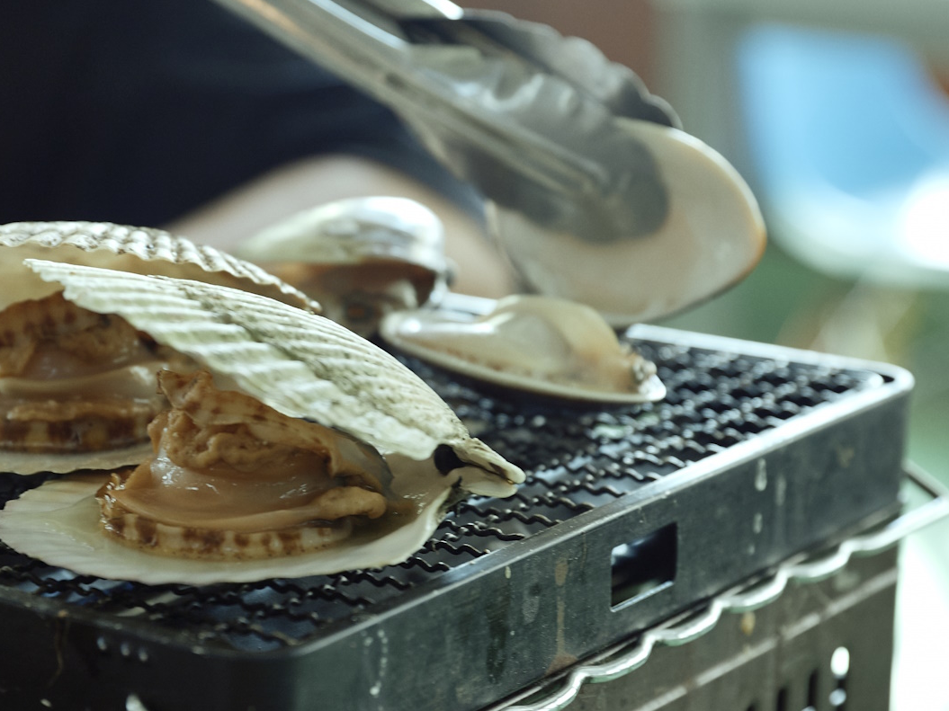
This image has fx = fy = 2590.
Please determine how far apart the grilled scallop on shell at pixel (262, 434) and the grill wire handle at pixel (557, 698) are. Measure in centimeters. 8.6 centimeters
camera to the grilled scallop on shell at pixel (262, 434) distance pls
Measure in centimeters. 57.4 centimeters
